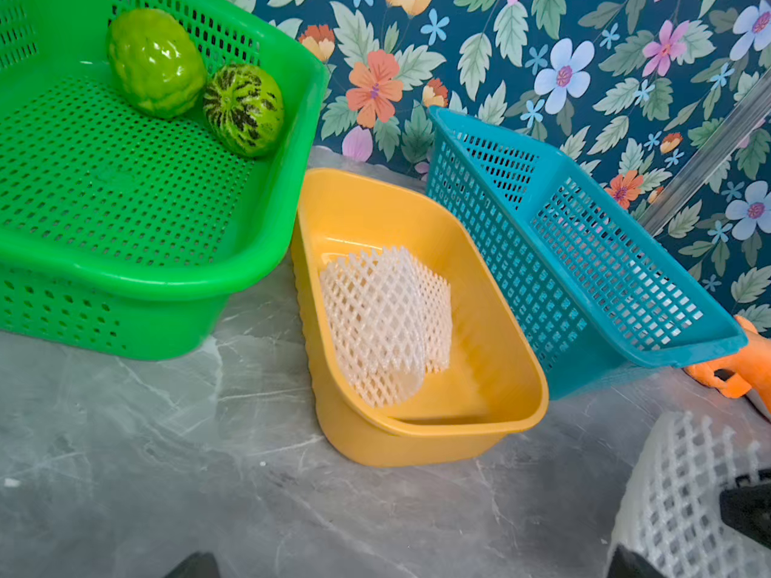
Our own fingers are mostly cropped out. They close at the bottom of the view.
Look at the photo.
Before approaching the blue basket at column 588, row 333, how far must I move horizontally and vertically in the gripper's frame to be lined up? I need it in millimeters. 130mm to the right and 50mm down.
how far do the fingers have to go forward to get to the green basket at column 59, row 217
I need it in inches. 8.6in.
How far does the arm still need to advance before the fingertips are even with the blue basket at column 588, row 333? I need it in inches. 8.8in.
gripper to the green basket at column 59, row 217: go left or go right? Left.
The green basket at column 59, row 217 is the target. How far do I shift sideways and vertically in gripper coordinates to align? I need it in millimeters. 245mm to the left and 35mm up.
